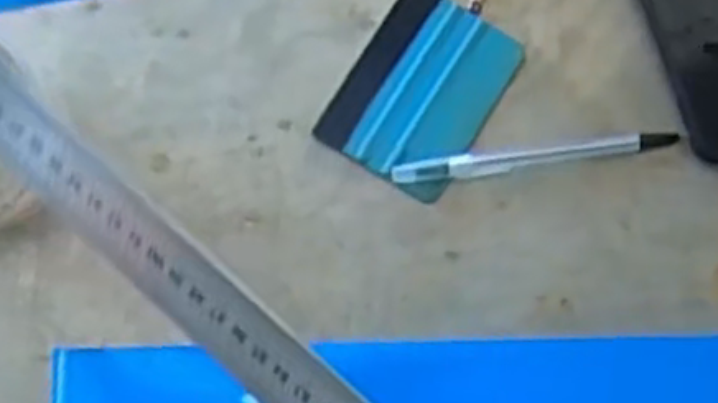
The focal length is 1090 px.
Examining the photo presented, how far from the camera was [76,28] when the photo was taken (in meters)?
0.574

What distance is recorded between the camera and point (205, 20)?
57.6 cm

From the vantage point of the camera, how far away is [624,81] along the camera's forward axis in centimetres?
56.4

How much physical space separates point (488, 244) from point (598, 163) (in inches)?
2.79

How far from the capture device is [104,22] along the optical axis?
575 millimetres

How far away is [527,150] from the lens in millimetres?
560

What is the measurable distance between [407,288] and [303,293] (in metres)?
0.052

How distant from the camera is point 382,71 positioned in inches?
22.33

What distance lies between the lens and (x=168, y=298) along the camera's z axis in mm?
387

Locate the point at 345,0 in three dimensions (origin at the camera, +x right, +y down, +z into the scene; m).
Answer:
(-0.006, -0.103, 0.576)

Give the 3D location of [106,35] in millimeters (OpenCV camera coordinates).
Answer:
(-125, -83, 573)

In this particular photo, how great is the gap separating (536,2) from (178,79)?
188mm

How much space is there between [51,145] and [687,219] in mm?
311

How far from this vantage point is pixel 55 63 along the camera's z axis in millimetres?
570

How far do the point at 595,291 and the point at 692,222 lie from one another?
0.205 ft

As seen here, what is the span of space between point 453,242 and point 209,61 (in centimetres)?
15.4

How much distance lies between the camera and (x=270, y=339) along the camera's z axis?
37.5cm

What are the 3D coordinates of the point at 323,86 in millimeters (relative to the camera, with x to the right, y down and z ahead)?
(-17, -59, 568)
